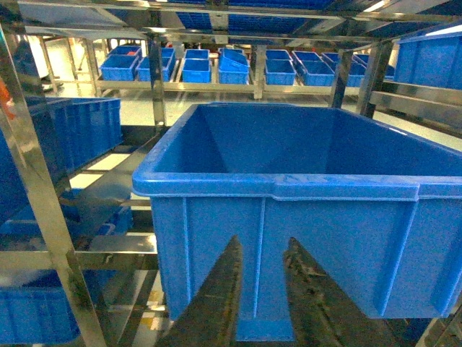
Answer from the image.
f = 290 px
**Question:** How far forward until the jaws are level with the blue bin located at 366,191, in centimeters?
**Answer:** 12.3 centimeters

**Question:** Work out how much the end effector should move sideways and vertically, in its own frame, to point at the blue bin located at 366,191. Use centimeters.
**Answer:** right by 9.6 centimeters and down by 5.6 centimeters

